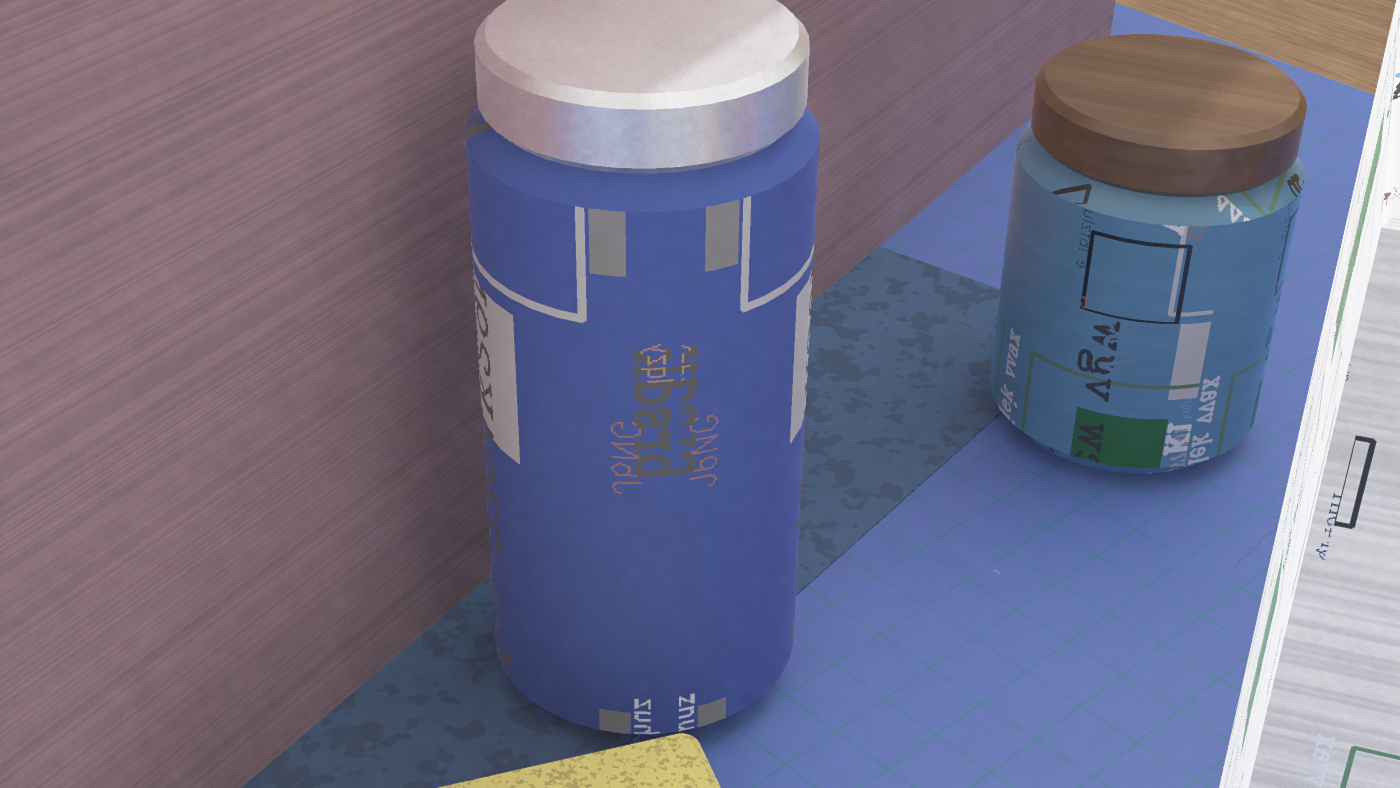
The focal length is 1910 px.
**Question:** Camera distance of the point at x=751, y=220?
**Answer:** Roughly 13.2 inches.

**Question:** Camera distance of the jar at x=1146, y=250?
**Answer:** Roughly 17.4 inches.

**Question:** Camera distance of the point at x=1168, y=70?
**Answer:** Roughly 18.2 inches.

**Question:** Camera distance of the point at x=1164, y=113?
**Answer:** Roughly 17.4 inches.

